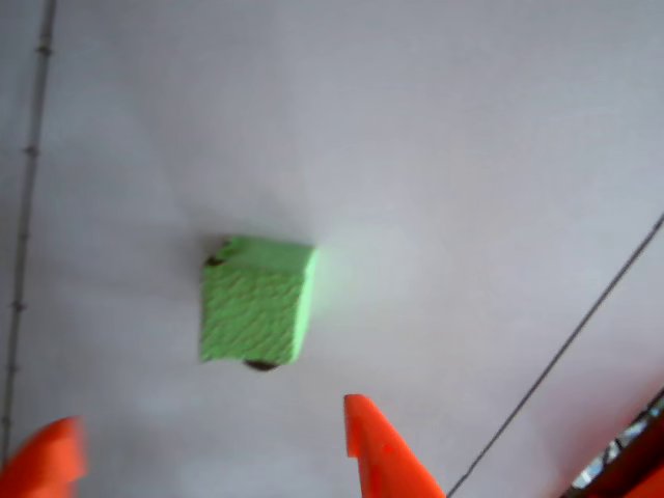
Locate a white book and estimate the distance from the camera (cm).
I can't find the white book in this picture.
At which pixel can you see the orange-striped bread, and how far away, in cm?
This image doesn't seem to have an orange-striped bread in it.
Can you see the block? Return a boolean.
true
